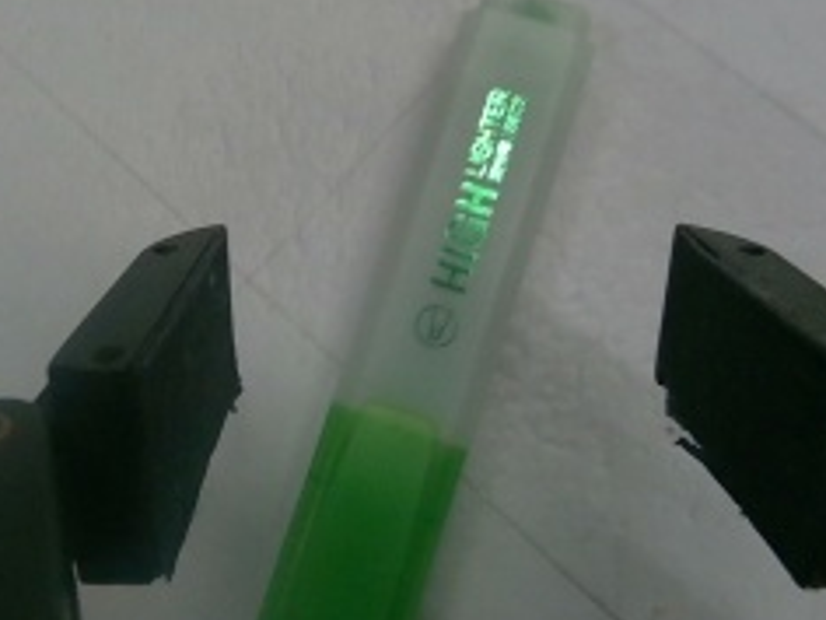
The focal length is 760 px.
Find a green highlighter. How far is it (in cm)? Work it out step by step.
Position in the image: (435, 380)
Endpoints: (369, 312), (489, 349)
Size in pixels = √((489 − 369)² + (349 − 312)²) = 126 px
Actual size ≈ 2.1 cm
Distance from the camera = focal length × actual size / size in pixels = 760 × 2.1 / 126 = 12.7 cm
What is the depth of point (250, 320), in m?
0.141
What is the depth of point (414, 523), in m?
0.118
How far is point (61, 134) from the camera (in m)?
0.151
